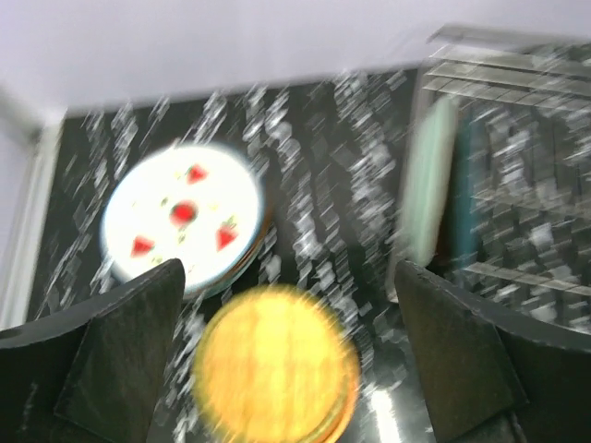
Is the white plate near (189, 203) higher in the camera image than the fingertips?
Yes.
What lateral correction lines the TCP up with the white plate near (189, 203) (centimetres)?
Looks like 14.3 centimetres left.
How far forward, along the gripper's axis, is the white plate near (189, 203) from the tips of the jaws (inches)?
9.9 inches forward.
